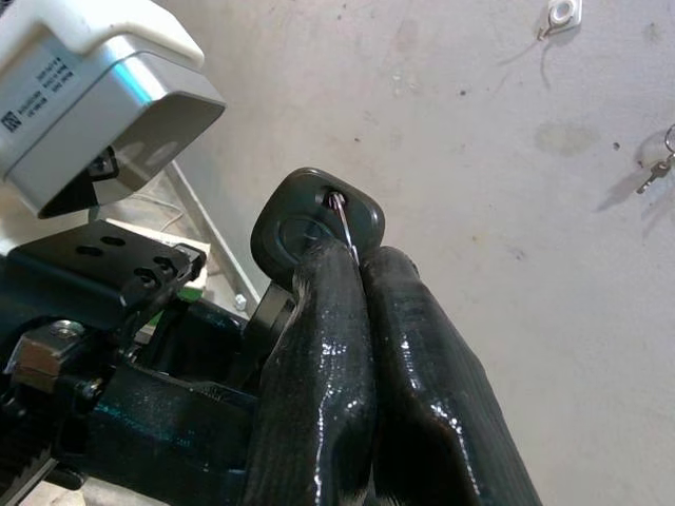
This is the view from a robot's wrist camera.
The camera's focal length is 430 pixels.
Input: How far does the spot at (x=73, y=347) sit from the black key seen at (x=305, y=220), in mm?
Output: Around 63 mm
Input: How far does the spot at (x=89, y=137) sit from the spot at (x=620, y=84), in mm?
Output: Around 635 mm
Input: How far does the spot at (x=120, y=59) sit from the spot at (x=605, y=338), in mm?
Output: Around 653 mm
Input: How far does the spot at (x=652, y=233) sit from the spot at (x=592, y=445), in mm?
Output: Around 303 mm
Input: Let me know the depth of the spot at (x=89, y=137). (Unit: mm)
Output: Around 82 mm
Input: What's the depth to the black key seen at (x=305, y=220), in mm?
Output: Around 120 mm
